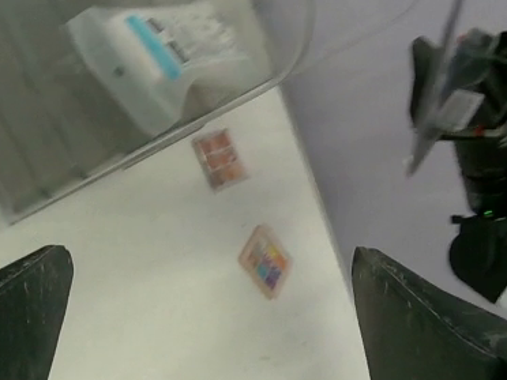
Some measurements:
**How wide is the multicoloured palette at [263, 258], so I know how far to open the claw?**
That'd be about 7.6 cm.

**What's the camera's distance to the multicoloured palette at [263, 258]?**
The camera is 68.2 cm from the multicoloured palette at [263, 258].

